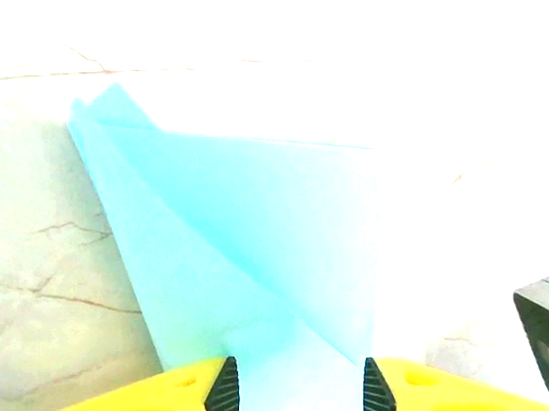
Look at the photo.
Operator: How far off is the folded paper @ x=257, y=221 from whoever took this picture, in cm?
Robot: 10.2 cm
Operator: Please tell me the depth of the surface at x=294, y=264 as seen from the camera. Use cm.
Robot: 11.1 cm
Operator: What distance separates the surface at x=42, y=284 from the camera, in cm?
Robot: 7.6 cm
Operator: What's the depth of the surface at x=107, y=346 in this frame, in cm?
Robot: 8.4 cm
